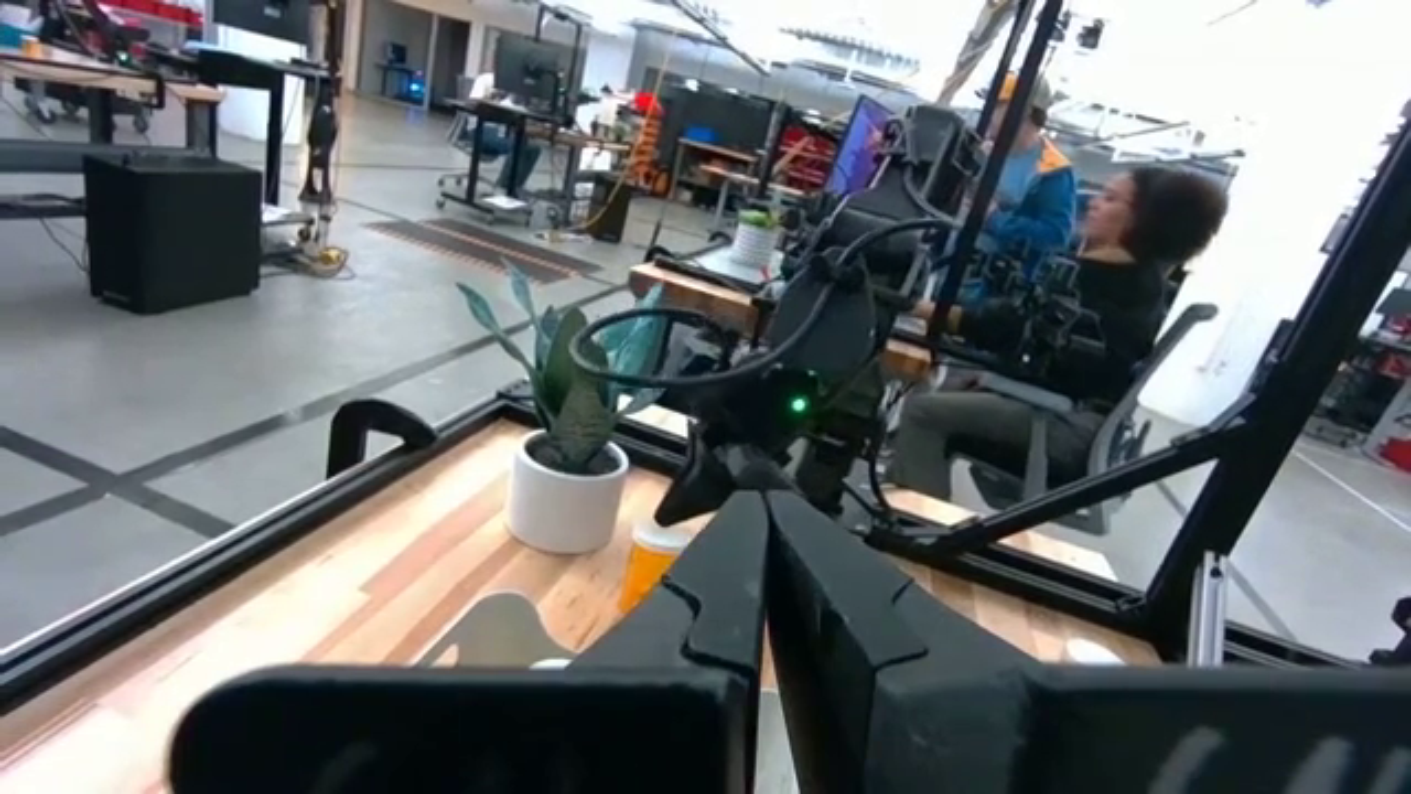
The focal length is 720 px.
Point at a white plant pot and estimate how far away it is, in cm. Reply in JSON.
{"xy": [565, 506], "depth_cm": 60.2}
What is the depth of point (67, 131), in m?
3.540
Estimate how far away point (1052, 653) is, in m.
0.663
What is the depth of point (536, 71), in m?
4.898
